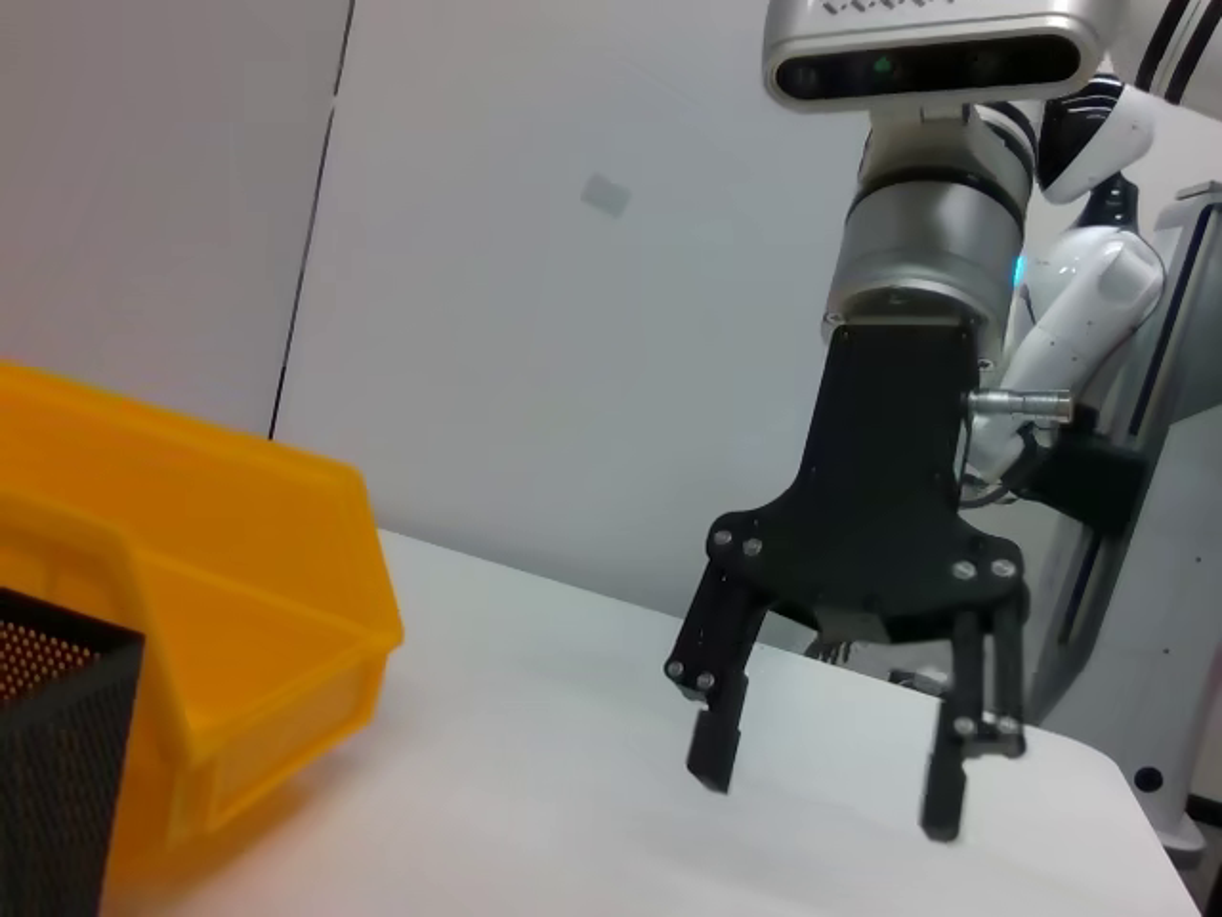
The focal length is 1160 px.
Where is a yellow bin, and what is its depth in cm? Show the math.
Pixel: (212, 633)
Edge pixels: (136, 401), (279, 815)
Size in the image = √((279 − 136)² + (815 − 401)²) = 438 px
True size ≈ 18.0 cm
Distance = focal length × true size / size in the image = 1160 × 18.0 / 438 = 47.7 cm
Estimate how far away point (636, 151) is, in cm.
76.4
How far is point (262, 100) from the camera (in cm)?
70.3
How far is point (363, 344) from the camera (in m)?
0.811
